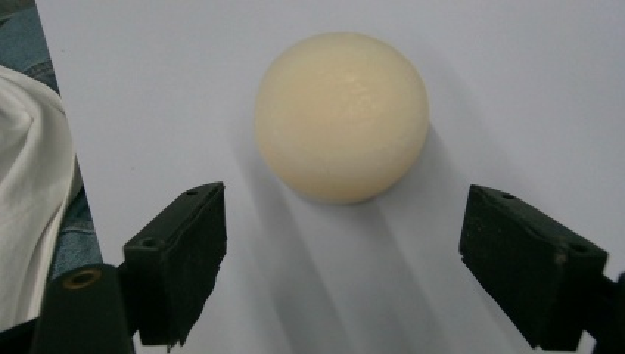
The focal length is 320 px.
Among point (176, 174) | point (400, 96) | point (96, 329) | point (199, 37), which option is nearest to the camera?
point (96, 329)

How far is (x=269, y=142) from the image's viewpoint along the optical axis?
118 millimetres

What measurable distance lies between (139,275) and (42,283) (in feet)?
0.69

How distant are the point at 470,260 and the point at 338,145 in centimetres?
5.3

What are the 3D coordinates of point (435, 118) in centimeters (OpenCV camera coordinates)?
(5.7, -2.7, 14.9)

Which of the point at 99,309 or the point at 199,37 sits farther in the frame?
the point at 199,37

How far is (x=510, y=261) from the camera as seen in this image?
0.07 meters

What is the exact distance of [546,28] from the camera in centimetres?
16.3

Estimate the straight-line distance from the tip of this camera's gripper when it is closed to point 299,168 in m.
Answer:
0.02

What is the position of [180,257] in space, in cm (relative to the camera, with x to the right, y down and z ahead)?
(-2.7, 1.7, 6.5)

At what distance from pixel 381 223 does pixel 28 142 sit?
0.26 meters

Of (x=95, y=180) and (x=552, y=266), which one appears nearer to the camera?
(x=552, y=266)

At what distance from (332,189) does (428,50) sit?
0.10 meters

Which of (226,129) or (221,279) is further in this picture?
(226,129)

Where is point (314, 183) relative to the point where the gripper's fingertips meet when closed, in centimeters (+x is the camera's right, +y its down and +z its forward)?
(-0.8, -0.4, 0.2)

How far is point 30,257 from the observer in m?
0.21

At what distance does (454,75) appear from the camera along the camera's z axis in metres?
0.16

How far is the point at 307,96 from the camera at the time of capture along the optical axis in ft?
0.38

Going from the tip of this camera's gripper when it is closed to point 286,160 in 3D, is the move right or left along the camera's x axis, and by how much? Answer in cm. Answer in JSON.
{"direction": "left", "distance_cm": 1.8}

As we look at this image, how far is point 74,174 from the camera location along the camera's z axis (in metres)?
0.24

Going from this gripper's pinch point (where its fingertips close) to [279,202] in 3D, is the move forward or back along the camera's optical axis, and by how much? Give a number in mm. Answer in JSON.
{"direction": "forward", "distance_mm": 26}

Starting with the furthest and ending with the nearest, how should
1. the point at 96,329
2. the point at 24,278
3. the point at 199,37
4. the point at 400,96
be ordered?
the point at 24,278 → the point at 199,37 → the point at 400,96 → the point at 96,329

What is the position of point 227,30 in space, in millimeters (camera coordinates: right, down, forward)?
(-45, -78, 169)

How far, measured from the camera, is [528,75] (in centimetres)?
15.5

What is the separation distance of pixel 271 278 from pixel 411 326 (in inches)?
2.24

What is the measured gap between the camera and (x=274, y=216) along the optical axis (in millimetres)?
137

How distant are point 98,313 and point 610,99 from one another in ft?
0.68
